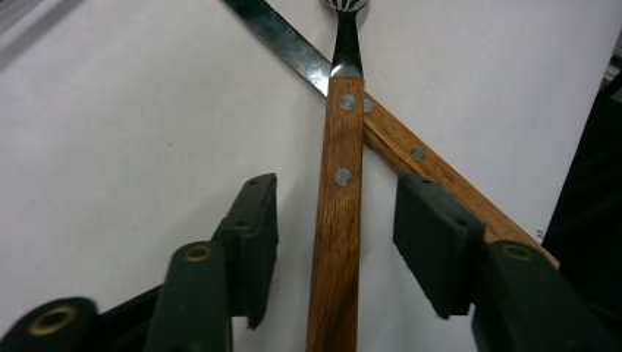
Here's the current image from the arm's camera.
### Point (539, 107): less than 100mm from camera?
no

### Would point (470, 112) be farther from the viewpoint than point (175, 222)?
yes

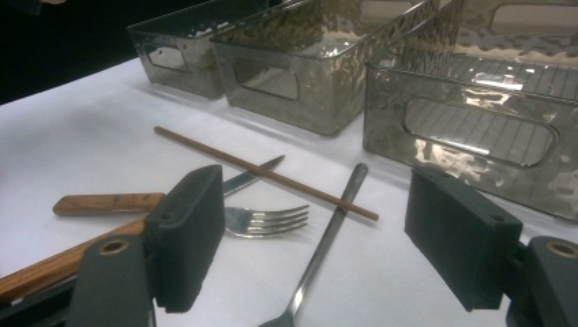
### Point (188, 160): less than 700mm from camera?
yes

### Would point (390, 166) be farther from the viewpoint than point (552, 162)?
yes

